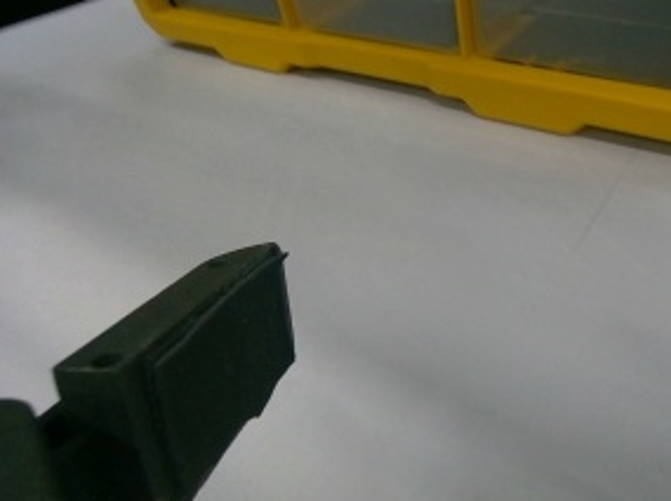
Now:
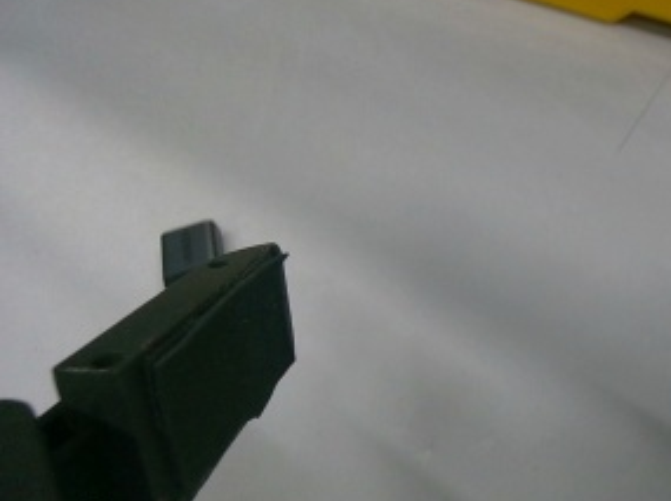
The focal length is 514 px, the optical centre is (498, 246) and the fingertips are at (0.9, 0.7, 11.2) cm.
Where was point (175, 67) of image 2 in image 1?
[183, 196]
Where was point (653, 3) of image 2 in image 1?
[601, 117]
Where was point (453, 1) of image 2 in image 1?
[429, 125]
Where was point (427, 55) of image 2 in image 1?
[406, 173]
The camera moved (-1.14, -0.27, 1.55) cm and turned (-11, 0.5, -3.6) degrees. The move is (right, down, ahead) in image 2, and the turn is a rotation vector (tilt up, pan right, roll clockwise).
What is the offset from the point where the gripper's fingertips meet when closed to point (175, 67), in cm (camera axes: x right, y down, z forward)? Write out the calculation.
Same point in image 1: (183, 196)
Lens distortion: small
Corrected for the turn = (183, 196) rotated by (11, -0.5, 3.6) degrees = (170, 71)
Shift in x = 170 - 175 = -5 px, too small to triangulate
Depth by eye ≈ 19.8 cm
Right of the camera ≈ -12.6 cm
Down from the camera ≈ -7.0 cm
From the fingertips = (right, down, depth) - fingertips = (-12.6, -7.0, 19.8) - (0.9, 0.7, 11.2) = (-13.5, -7.7, 8.6) cm
Would closing now pinch that exact spot? no
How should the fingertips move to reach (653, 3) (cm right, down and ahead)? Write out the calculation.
Same point in image 1: (601, 117)
Lens distortion: small
Corrected for the turn = (601, 117) rotated by (11, -0.5, 3.6) degrees = (615, 13)
Shift in x = 615 - 653 = -38 px
Pixels from centre = 615 - 498 = 117 px
Depth = (focal length · move right - pixels from centre · move ahead) / shift = (514 · (-1.14) - 117 · 1.55) / (-38) = (-585.96 - 181.35) / (-38) = -767.31 / (-38) = 20.2 cm
Right of the camera ≈ 6.2 cm
Down from the camera ≈ -9.7 cm
From the fingertips = (right, down, depth) - fingertips = (6.2, -9.7, 20.2) - (0.9, 0.7, 11.2) = (5.3, -10.4, 9.0) cm
Would closing now pinch that exact spot? no
